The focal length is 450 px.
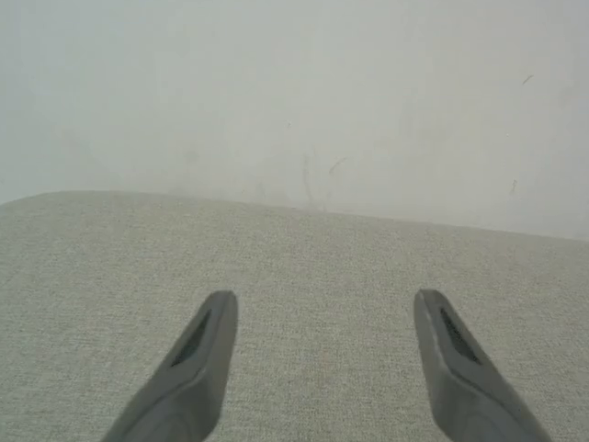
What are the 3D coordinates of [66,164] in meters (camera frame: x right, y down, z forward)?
(-0.285, -0.070, 0.597)

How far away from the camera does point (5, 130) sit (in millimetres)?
579

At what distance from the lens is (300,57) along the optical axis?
19.68 inches

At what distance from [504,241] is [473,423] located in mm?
347

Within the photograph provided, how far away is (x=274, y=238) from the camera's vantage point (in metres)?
0.363

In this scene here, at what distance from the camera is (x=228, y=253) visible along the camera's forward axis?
13.40 inches

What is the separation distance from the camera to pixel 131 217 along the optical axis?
39.7cm

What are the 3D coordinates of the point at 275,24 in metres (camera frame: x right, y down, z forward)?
(-0.020, -0.205, 0.484)

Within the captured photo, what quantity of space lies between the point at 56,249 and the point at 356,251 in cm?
22.2

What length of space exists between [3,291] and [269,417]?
0.201 m

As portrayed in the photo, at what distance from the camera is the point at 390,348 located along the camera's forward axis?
0.821 ft

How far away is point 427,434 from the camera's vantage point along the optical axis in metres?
0.202

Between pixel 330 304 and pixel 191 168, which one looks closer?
pixel 330 304

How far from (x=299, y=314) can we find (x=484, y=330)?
0.375 feet

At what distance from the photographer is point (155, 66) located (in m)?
0.521

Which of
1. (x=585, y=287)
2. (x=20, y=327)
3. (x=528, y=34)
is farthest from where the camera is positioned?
(x=528, y=34)

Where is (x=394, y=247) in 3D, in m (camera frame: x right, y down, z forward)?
(0.079, 0.022, 0.355)

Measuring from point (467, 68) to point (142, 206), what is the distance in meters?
0.365

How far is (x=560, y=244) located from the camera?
381 mm

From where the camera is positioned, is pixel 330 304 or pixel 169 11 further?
pixel 169 11

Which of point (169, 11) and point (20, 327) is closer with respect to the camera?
point (20, 327)

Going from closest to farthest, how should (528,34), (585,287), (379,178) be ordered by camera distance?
(585,287), (528,34), (379,178)

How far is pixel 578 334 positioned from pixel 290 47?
0.390 m
